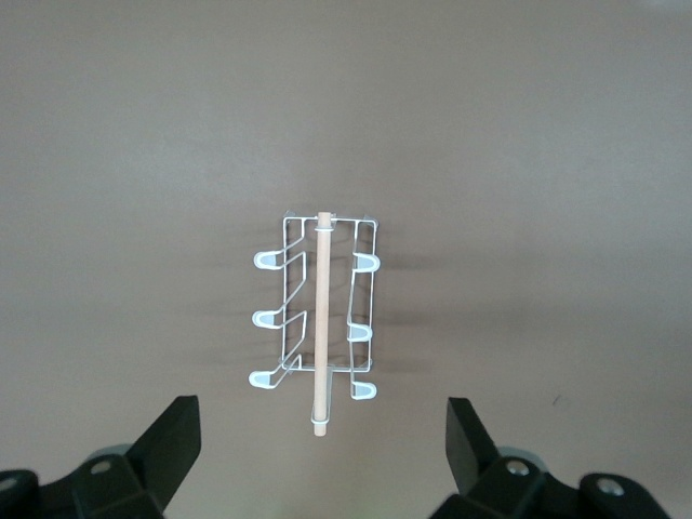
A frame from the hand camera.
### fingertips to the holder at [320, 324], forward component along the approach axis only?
The holder at [320, 324]: 0.287m.

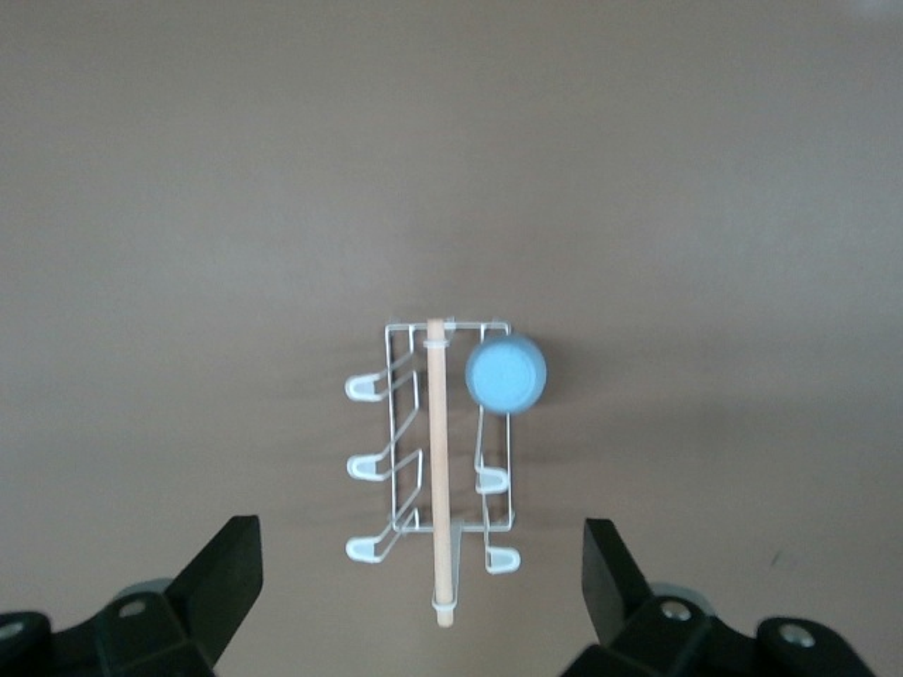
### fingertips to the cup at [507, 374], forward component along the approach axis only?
The cup at [507, 374]: 0.278m.

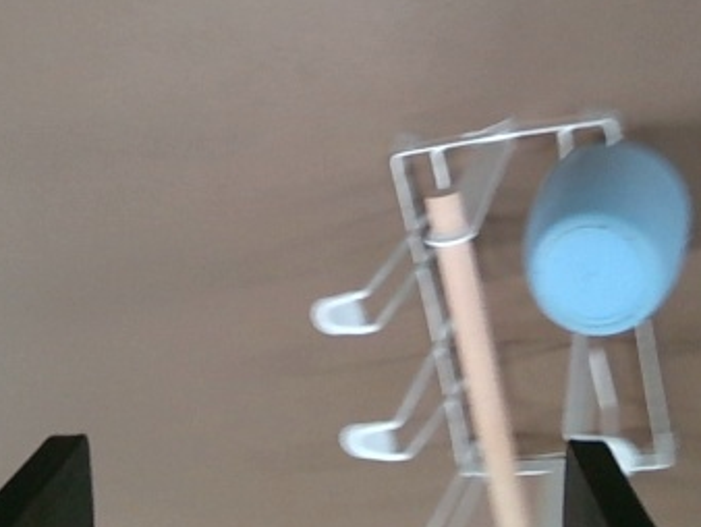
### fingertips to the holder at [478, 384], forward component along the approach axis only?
The holder at [478, 384]: 0.171m.

